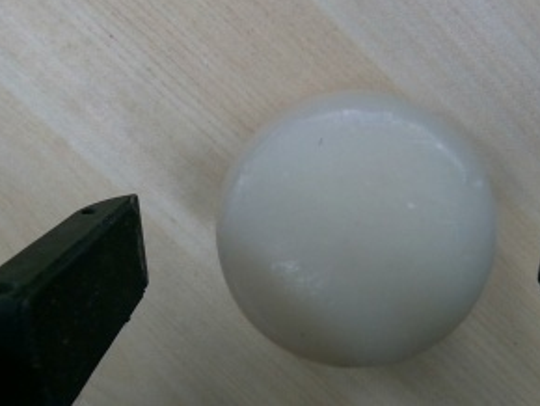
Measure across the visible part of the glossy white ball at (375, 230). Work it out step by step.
Real span ≈ 6.6 cm
Edge pixels: (216, 230), (494, 230)
Span in pixels = 494 - 216 = 278 px
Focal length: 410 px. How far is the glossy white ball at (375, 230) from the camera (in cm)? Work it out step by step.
Depth = focal length * real span / span in pixels = 410 * 6.6 / 278 = 9.7 cm
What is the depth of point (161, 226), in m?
0.13
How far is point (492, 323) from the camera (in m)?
0.13
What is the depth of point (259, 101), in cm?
12.0
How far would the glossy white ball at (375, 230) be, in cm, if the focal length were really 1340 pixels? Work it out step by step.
Depth = focal length * real span / span in pixels = 1340 * 6.6 / 278 = 31.8 cm
